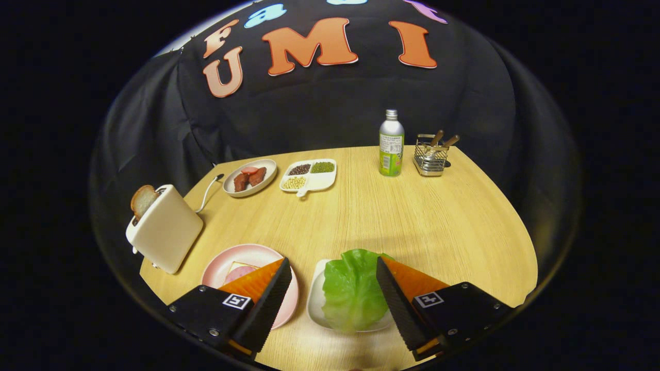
Of the bottle located at (391, 145) and the white tray located at (314, 304), which has the smaller depth? Reply in plain English. The white tray, it seems.
How far is the white divided dish located at (309, 176) from me, looking through this camera, in cm? Reply in plain English. Around 47.0 cm.
What's the z-distance of the spot at pixel (270, 78) from the camera, in cm? Reply in plain English. I'd estimate 52.8 cm.
Estimate depth: the desk located at (423, 216). Report lengths in cm. Reply in plain English. That's 31.4 cm.
I want to know how far the beige plate located at (250, 178) is from the white divided dish located at (309, 176). Report lengths in cm. Reply in plain English. The distance is about 21.5 cm.
Is the pink plate located at (247, 257) in front of the beige plate located at (250, 178), as seen from the camera? yes
